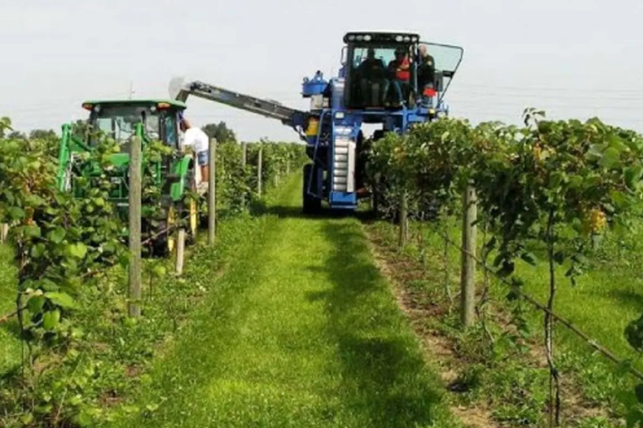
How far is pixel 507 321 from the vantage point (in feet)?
24.9

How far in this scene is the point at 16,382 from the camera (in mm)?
5057

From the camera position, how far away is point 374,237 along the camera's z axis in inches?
521

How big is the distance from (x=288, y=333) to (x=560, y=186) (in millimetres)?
3574

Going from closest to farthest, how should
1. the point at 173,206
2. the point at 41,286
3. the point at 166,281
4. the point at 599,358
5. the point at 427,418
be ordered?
the point at 41,286 → the point at 427,418 → the point at 599,358 → the point at 166,281 → the point at 173,206

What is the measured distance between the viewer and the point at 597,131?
413 centimetres

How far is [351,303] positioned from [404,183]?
2131 millimetres

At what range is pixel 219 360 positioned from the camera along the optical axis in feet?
20.8

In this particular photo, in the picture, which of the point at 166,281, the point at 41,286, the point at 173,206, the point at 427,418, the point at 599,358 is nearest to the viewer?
the point at 41,286

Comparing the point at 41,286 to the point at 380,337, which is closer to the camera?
the point at 41,286

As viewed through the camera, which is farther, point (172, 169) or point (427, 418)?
point (172, 169)

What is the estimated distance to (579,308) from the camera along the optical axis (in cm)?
796

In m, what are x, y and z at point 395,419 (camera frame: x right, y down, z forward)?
(0.44, 1.21, 5.06)

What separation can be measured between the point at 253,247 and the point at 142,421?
22.8 ft

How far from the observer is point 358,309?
7897mm

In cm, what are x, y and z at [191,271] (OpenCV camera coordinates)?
(-146, 65, 966)

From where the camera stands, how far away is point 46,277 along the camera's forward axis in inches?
152

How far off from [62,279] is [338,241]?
8836 millimetres

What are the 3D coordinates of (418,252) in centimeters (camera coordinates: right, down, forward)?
(125, 50, 1113)

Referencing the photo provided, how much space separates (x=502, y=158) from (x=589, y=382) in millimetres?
1840

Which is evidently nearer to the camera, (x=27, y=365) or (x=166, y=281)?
(x=27, y=365)

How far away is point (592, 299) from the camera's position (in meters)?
8.40

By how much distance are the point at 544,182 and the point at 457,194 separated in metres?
4.50
